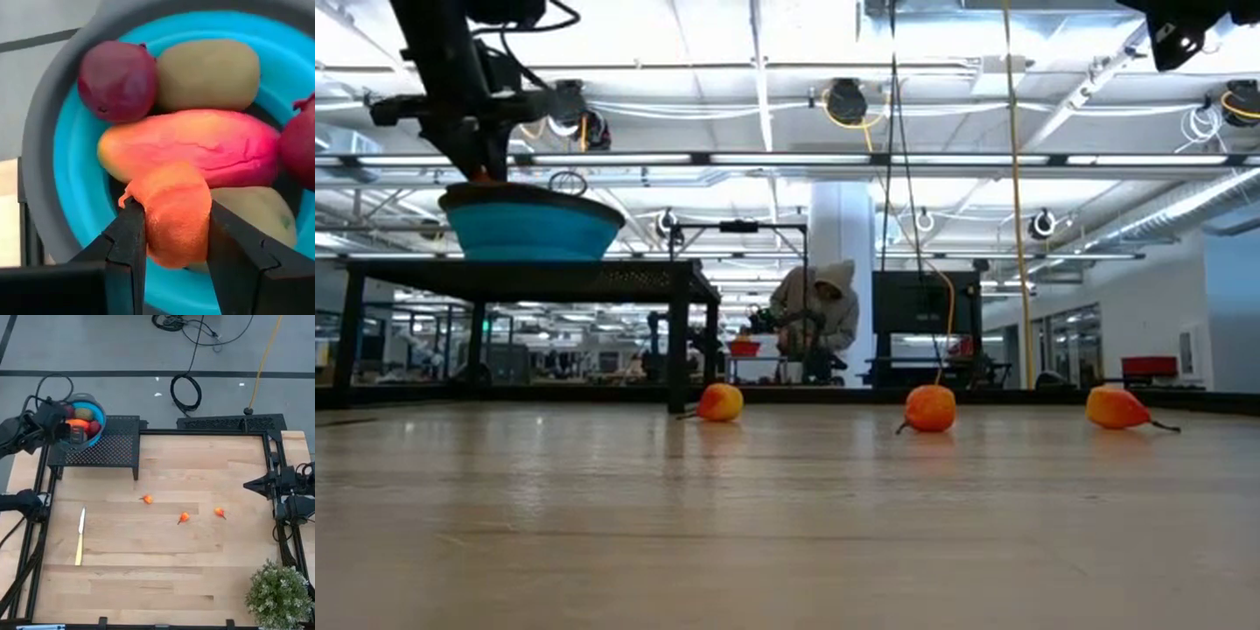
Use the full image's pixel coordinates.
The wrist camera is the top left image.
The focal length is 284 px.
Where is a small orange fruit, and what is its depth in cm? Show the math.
Location: (172, 219)
Edge pixels: (149, 170), (202, 261)
Apparent span = √((202 - 149)² + (261 - 170)²) = 105 px
Physical span ≈ 3.6 cm
Depth = focal length · physical span / apparent span = 284 · 3.6 / 105 = 9.7 cm
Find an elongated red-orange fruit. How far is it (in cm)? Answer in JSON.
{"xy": [191, 147], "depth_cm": 16.2}
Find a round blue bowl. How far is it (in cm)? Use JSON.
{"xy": [68, 132], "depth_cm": 16.4}
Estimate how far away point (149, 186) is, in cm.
9.9
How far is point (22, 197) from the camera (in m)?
0.351
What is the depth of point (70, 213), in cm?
14.6
